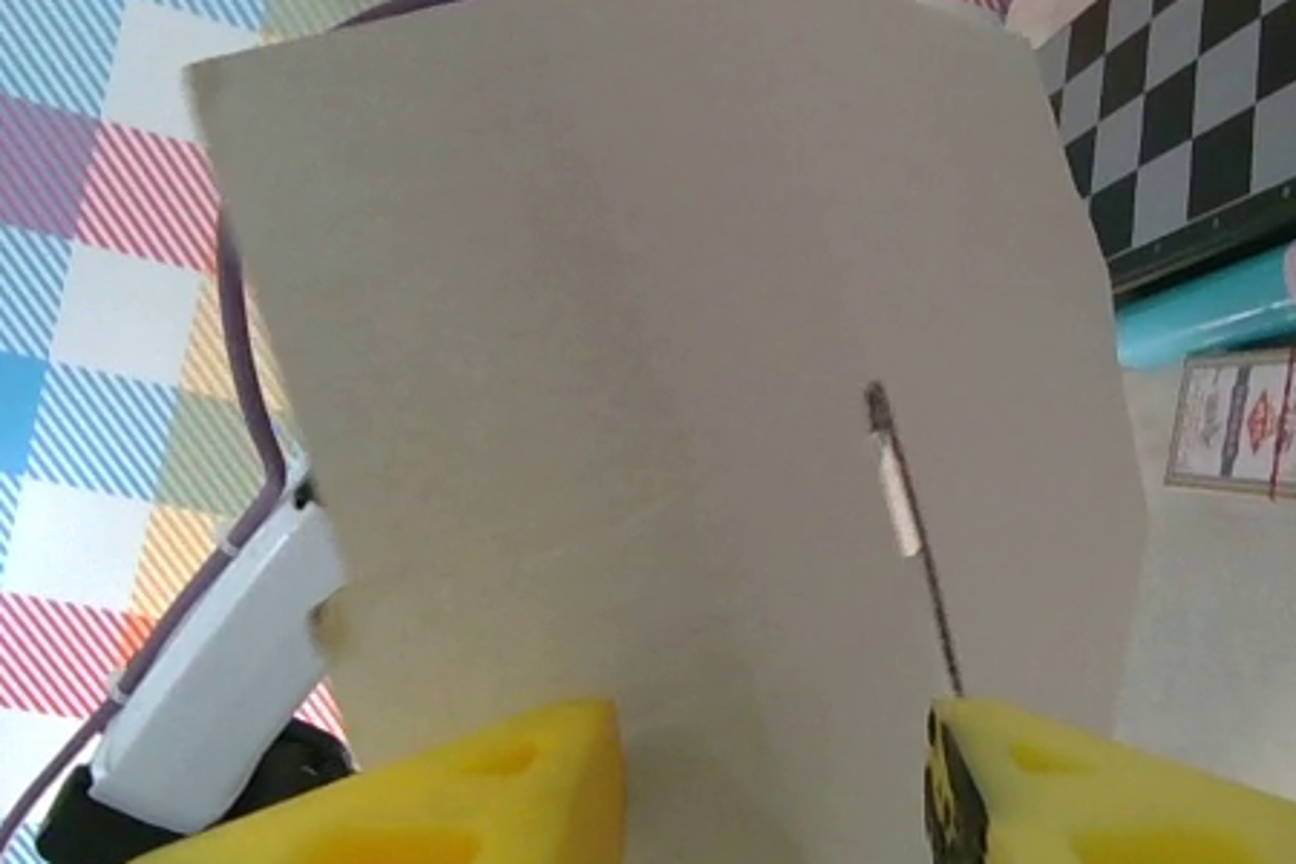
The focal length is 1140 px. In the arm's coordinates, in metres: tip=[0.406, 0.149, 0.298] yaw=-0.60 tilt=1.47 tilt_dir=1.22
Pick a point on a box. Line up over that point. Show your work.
Box: pixel (1268, 419)
Where the gripper would land: right of the picture
Gap right in the picture ≈ -0.139 m
Gap up in the picture ≈ 0.258 m
Picture right, in the arm's axes = (cos(yaw), sin(yaw)) = (cos(-0.60), sin(-0.60)) = (0.825, -0.565)
Picture up, in the arm's axes = (-sin(yaw), cos(yaw)) = (0.565, 0.825)
Move = gap right * picture right + gap up * picture up = -0.139 * (0.825, -0.565) + 0.258 * (0.565, 0.825) = (0.031, 0.291) m
Goal = tip + move = (0.406, 0.149) + (0.031, 0.291) = (0.437, 0.440) m
Length of the move = sqrt(0.031^2 + 0.291^2) = 0.293 m
Lined up already (within 0.02 m)? 0.293 >= 0.02, so no
